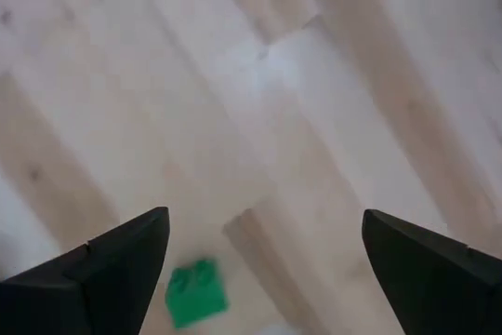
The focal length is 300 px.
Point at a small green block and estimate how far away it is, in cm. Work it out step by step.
Pixel: (195, 293)
Endpoints: (165, 304), (223, 279)
Apparent size = sqrt((223 - 165)**2 + (304 - 279)**2) = 63 px
Physical size ~ 3.5 cm
Distance = focal length * physical size / apparent size = 300 * 3.5 / 63 = 16.7 cm
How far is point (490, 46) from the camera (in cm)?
20.9
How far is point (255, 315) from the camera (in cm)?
20.5
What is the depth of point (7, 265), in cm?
18.6
